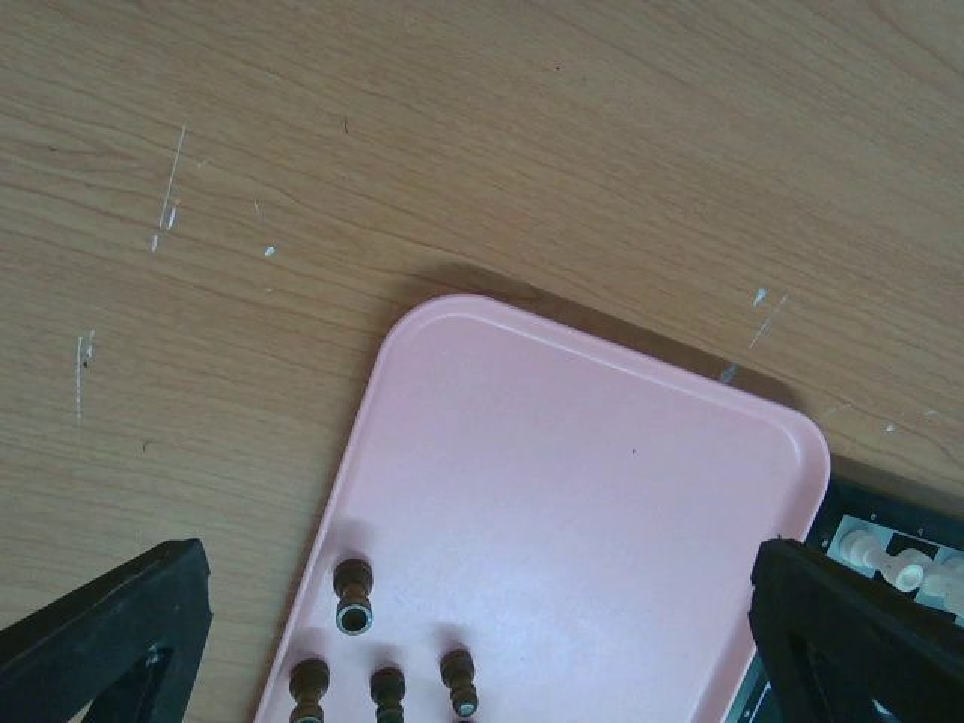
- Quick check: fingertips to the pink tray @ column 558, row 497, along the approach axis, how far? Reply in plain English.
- Still 0.14 m.
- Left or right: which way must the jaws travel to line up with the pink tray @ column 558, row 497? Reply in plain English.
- I'd say right.
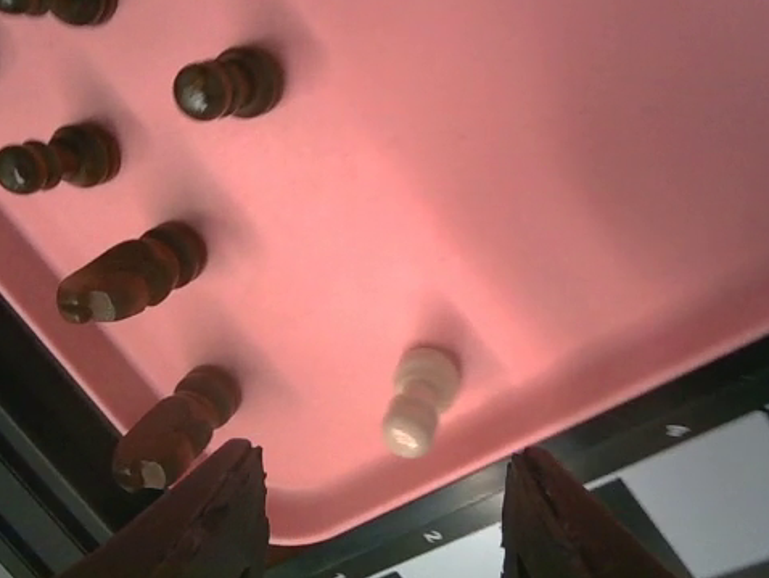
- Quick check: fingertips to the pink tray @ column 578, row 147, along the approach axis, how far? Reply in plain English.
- Still 0.05 m.
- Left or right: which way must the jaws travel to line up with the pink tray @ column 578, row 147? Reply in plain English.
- I'd say right.
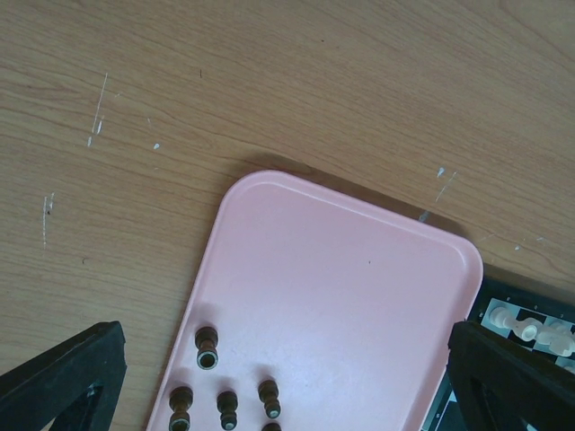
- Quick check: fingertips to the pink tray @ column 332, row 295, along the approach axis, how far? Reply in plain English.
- Still 0.15 m.
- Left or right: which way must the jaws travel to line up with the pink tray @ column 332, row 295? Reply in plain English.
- I'd say right.
